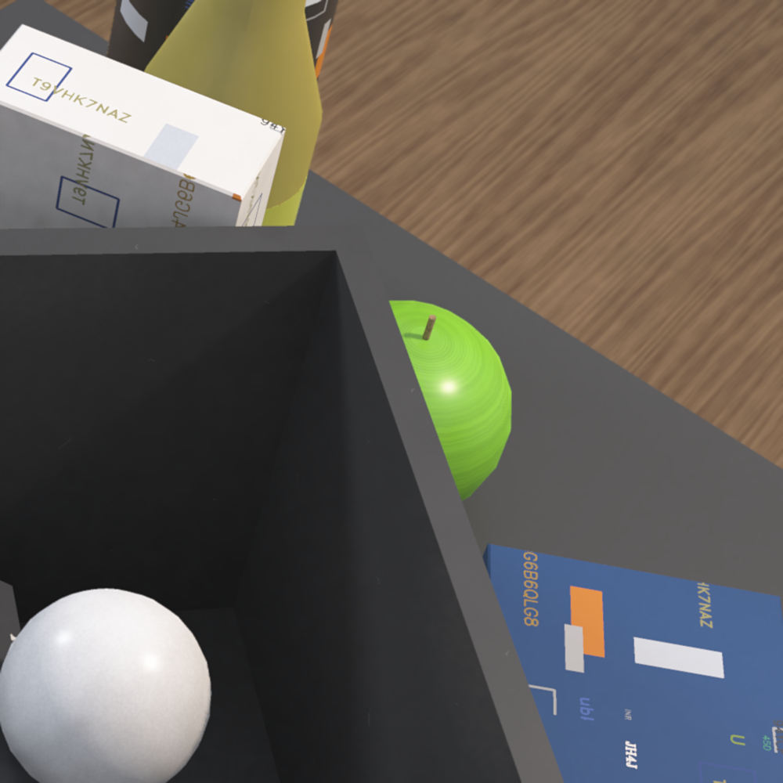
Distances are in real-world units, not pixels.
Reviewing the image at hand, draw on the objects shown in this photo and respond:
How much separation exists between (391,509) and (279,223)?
16.7 centimetres

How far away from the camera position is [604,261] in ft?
7.895

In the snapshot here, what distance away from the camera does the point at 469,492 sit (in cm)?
77.0

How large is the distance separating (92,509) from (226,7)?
16.1 cm

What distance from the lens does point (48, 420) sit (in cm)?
64.8

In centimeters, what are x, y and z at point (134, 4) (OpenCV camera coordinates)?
(-8.8, -13.2, 74.8)

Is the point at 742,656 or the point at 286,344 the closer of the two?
the point at 286,344

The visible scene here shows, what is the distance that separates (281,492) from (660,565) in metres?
0.182

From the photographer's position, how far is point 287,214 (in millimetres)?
729

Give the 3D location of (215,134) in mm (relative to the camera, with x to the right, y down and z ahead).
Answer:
(-51, -75, 637)

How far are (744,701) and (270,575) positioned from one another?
155mm

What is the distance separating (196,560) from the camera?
71.8 cm

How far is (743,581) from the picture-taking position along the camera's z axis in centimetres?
81.0

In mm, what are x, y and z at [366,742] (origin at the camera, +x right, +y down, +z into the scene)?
(-7, 99, 618)

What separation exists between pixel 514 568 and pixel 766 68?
6.985 ft

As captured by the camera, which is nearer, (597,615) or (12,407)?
(12,407)

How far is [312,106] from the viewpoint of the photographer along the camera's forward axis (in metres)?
0.706

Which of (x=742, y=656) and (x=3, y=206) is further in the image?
(x=742, y=656)

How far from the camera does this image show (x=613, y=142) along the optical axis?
2.559 m

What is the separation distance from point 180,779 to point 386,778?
0.111 metres

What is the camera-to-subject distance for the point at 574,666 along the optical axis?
2.231 feet
